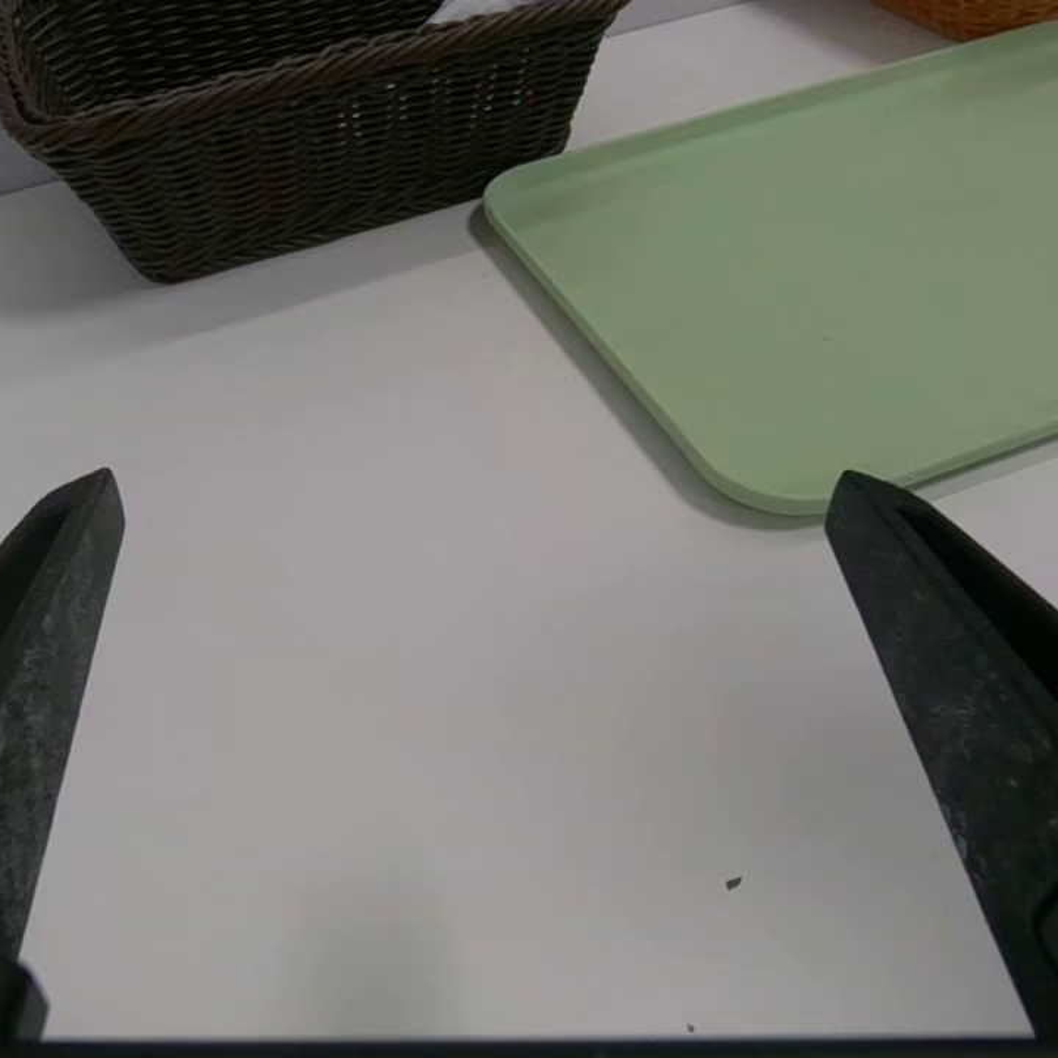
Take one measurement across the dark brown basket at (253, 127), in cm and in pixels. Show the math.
Physical span ~ 25.9 cm
Edges: (18, 141), (565, 141)
Apparent span = 565 - 18 = 547 px
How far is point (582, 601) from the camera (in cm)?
30.9
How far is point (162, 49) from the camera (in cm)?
52.9
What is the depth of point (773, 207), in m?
0.44
